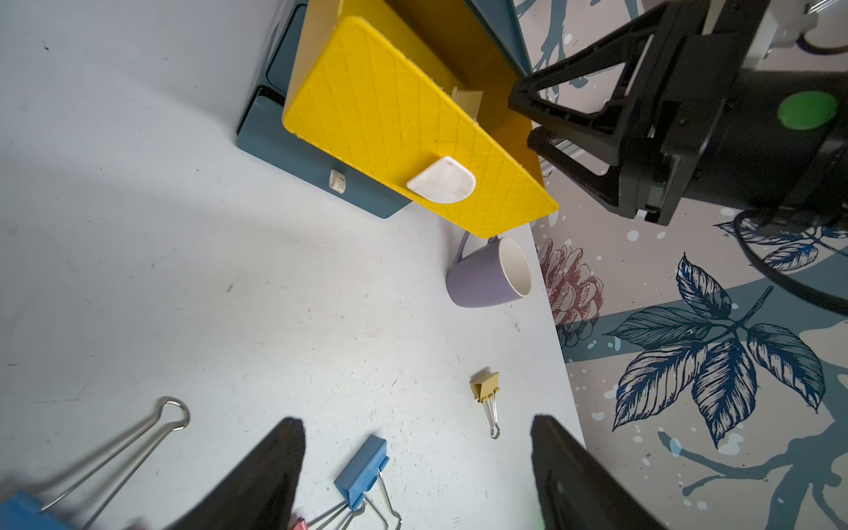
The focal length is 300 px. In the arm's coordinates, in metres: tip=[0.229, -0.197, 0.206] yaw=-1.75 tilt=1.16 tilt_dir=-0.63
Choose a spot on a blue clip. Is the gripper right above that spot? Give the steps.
Blue clip: at (357, 477)
Where the gripper would land: (229, 432)
Gap right in the image ≈ 0.102 m
Gap up in the image ≈ -0.032 m
Image right, in the arm's axes = (cos(yaw), sin(yaw)) = (cos(-1.75), sin(-1.75)) = (-0.178, -0.984)
Image up, in the arm's axes = (-sin(yaw), cos(yaw)) = (0.984, -0.178)
Move = gap right × image right + gap up × image up = 0.102 × (-0.178, -0.984) + (-0.032) × (0.984, -0.178) = (-0.050, -0.095) m
Goal = tip + move = (0.229, -0.197) + (-0.050, -0.095) = (0.179, -0.292) m
Distance to move = √((-0.050)² + (-0.095)²) = 0.107 m
Lined up (within 0.02 m)? 0.107 ≥ 0.02, so no
